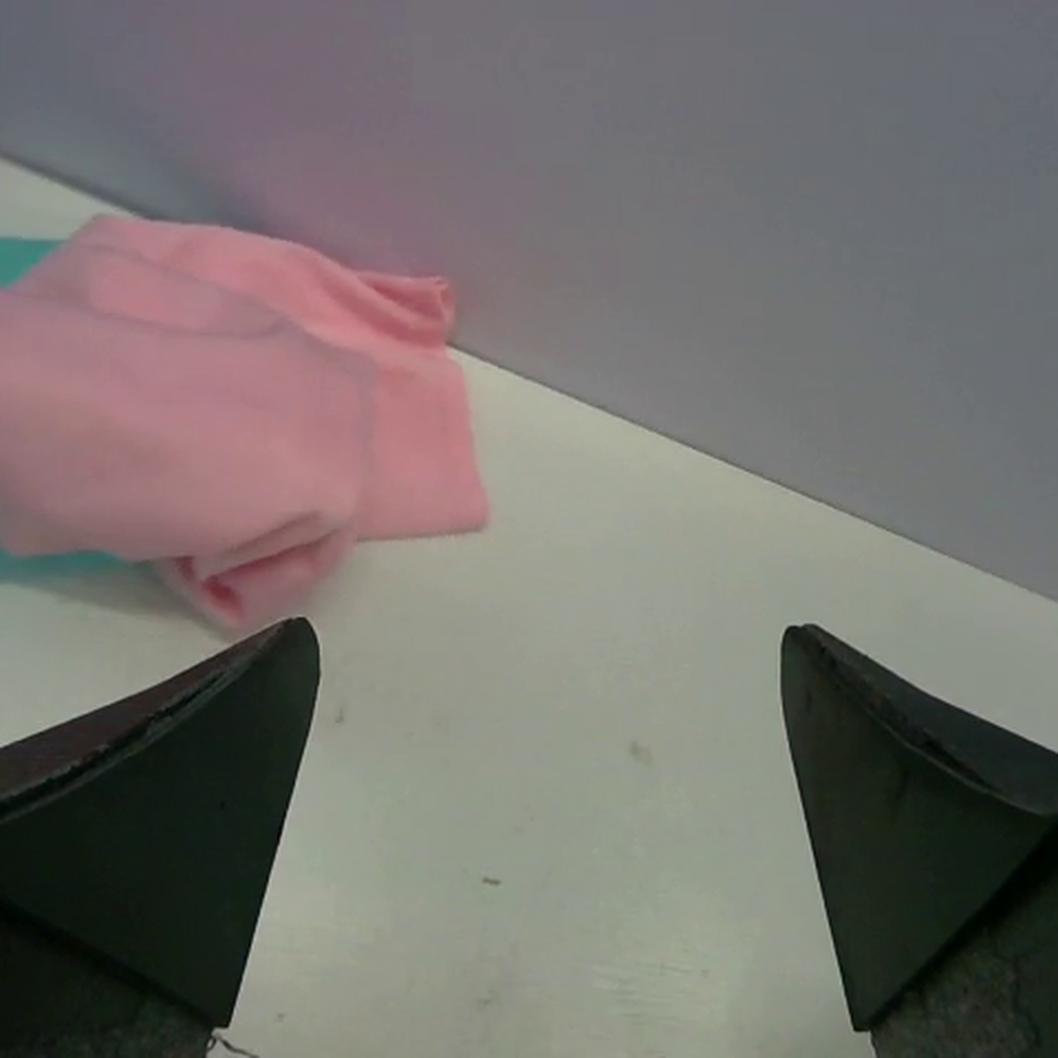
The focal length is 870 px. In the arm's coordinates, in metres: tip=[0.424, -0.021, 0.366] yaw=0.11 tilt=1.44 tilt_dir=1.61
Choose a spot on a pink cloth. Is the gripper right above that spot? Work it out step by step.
Pink cloth: pixel (217, 406)
Spot straight below the gripper: (230, 894)
Gap right in the image ≈ -0.064 m
Gap up in the image ≈ 0.187 m
Image right, in the arm's axes = (cos(yaw), sin(yaw)) = (cos(0.11), sin(0.11)) = (0.994, 0.110)
Image up, in the arm's axes = (-sin(yaw), cos(yaw)) = (-0.110, 0.994)
Move = gap right × image right + gap up × image up = -0.064 × (0.994, 0.110) + 0.187 × (-0.110, 0.994) = (-0.084, 0.179) m
New position = tip + move = (0.424, -0.021) + (-0.084, 0.179) = (0.340, 0.158) m
Length of the move = √((-0.084)² + 0.179²) = 0.198 m
Lined up (within 0.02 m)? 0.198 ≥ 0.02, so no
